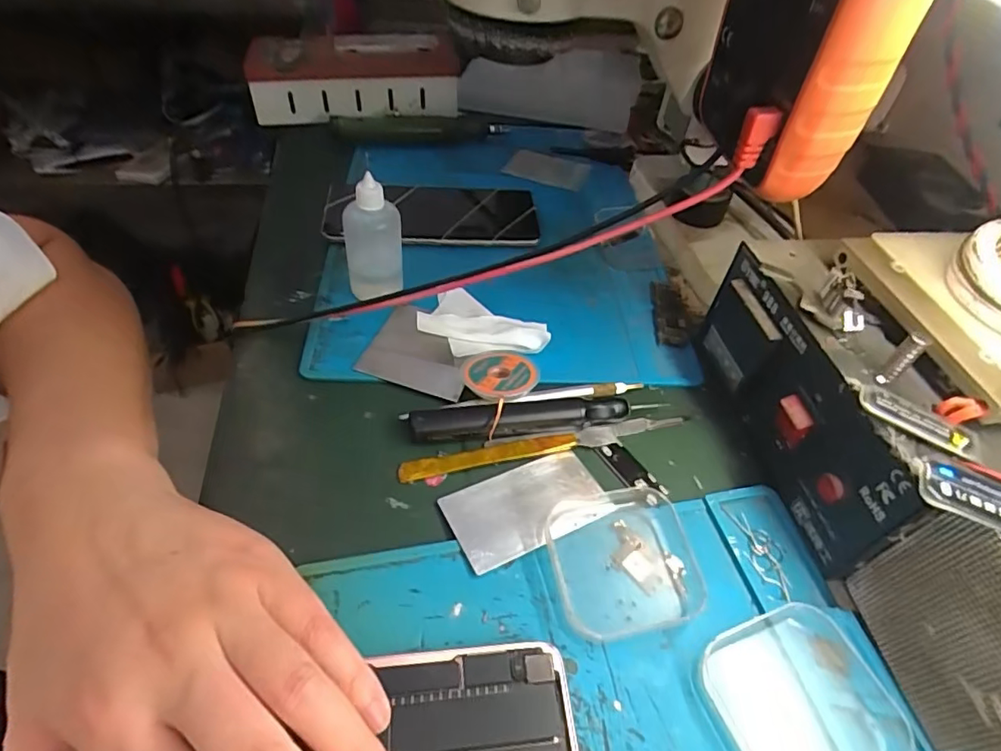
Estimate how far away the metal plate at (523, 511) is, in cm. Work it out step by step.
Opposite edges: (456, 539), (590, 473)
Actual size across the line of sight: about 7.5 cm
Apparent size = sqrt((590 - 456)^2 + (539 - 473)^2) = 149 px
Focal length: about 550 px
Depth = focal length * actual size / apparent size = 550 * 7.5 / 149 = 27.7 cm
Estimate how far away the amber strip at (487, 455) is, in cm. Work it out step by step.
Opposite edges: (397, 474), (577, 438)
Actual size across the line of sight: about 9.9 cm
Apparent size = sqrt((577 - 397)^2 + (474 - 438)^2) = 184 px
Depth = focal length * actual size / apparent size = 550 * 9.9 / 184 = 29.6 cm
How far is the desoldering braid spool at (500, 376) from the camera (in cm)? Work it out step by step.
Opposite edges: (462, 376), (539, 376)
Actual size across the line of sight: about 4.5 cm
Apparent size = 539 - 462 = 77 px
Depth = focal length * actual size / apparent size = 550 * 4.5 / 77 = 32.1 cm
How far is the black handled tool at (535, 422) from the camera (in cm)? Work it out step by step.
Opposite edges: (406, 425), (641, 409)
Actual size across the line of sight: about 13.2 cm
Apparent size = sqrt((641 - 406)^2 + (425 - 409)^2) = 236 px
Depth = focal length * actual size / apparent size = 550 * 13.2 / 236 = 30.8 cm
